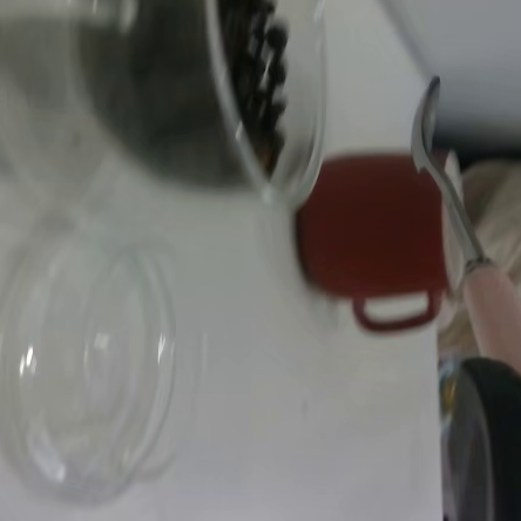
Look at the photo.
> What's the red cup's width? Reply in plain English.
My estimate is 3.3 inches.
> What depth does the camera see the handle at (370, 324) at? Reply in plain English.
It's roughly 18.6 inches from the lens.
> Estimate the camera's range to the red cup. Reply in plain English.
It's about 15.7 inches away.
